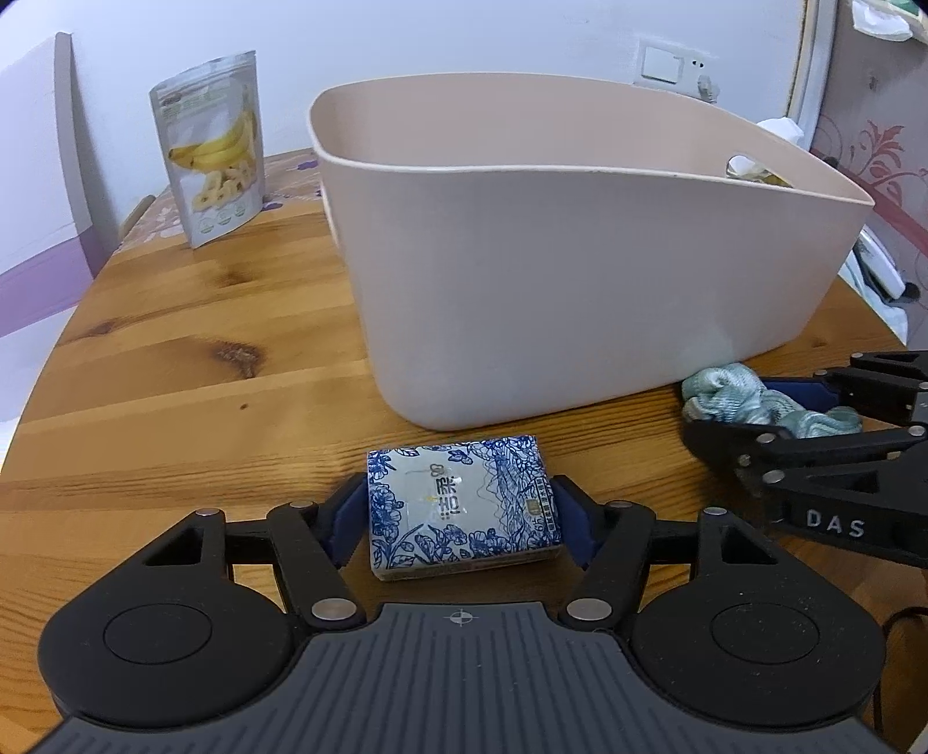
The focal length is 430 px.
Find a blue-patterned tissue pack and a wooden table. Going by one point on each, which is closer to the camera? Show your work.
Blue-patterned tissue pack: at (461, 514), depth ≈ 13.0 cm
Wooden table: at (174, 360), depth ≈ 21.6 cm
Compare the depths: 13.0 < 21.6
Closer to the camera: blue-patterned tissue pack
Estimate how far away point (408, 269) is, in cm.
11.1
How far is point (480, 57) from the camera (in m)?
0.446
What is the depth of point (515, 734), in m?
0.037
